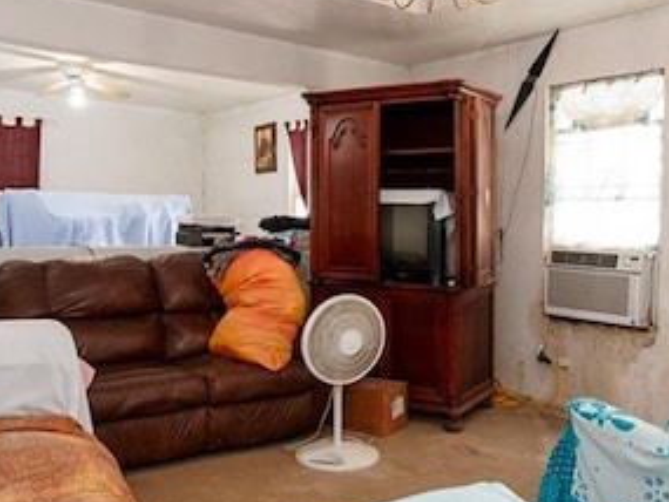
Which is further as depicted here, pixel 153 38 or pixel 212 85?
pixel 212 85

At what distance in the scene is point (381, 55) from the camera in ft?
15.6

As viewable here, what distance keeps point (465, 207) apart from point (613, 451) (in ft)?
6.71

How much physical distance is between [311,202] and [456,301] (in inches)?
43.1

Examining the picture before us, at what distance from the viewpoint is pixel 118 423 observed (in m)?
3.11

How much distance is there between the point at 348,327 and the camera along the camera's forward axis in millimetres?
3225

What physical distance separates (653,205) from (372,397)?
186 cm

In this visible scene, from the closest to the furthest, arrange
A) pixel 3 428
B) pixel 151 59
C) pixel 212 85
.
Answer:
pixel 3 428, pixel 151 59, pixel 212 85

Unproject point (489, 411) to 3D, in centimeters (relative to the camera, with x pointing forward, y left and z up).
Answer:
(412, -95, -97)

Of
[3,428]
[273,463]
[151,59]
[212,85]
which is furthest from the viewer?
[212,85]

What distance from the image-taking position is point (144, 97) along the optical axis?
5852 millimetres

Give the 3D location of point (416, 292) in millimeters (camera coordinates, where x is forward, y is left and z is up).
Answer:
(3865, -477, -231)

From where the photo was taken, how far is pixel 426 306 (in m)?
3.84

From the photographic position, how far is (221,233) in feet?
15.1

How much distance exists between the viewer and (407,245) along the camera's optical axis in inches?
156

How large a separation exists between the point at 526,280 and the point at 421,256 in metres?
0.85

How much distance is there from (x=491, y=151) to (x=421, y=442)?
5.80ft

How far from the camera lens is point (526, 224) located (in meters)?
4.31

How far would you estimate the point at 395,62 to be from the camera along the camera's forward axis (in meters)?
4.94

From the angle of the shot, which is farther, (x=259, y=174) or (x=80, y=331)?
(x=259, y=174)

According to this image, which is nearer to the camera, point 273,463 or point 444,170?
point 273,463

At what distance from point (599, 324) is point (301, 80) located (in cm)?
242

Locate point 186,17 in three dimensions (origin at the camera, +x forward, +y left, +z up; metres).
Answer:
(3.93, 0.81, 1.31)
